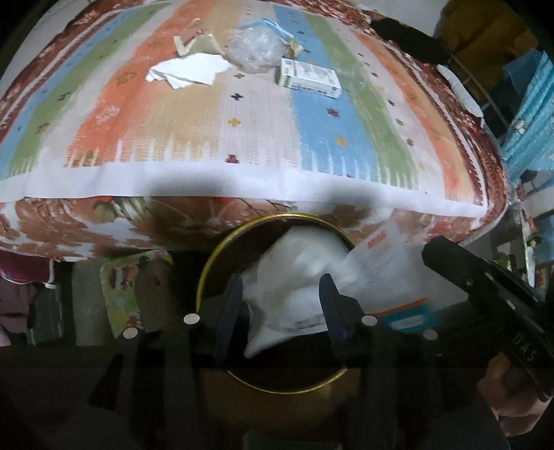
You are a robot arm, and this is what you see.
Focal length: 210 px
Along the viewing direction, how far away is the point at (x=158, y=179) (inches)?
7.7 inches

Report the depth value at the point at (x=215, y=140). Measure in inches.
8.5 inches

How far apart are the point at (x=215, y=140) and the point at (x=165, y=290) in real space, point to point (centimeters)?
33.0 centimeters

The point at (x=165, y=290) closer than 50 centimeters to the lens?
Yes

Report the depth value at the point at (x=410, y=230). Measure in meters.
0.410 meters

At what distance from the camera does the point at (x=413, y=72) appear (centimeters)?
57.8 centimeters

